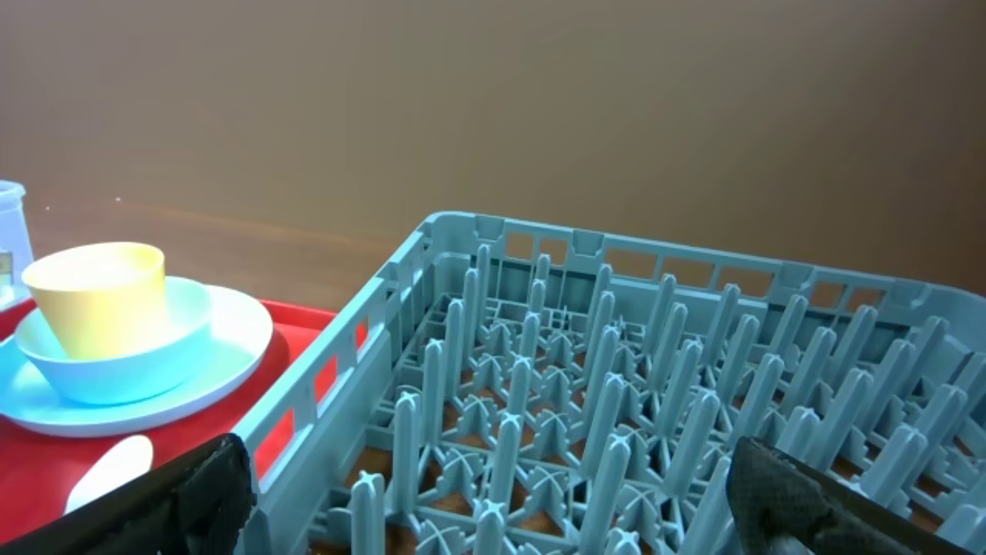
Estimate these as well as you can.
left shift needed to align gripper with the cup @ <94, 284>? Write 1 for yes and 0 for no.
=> 1
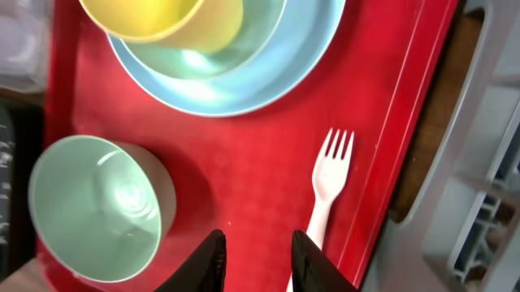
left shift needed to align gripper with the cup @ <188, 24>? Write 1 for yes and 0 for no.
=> 1
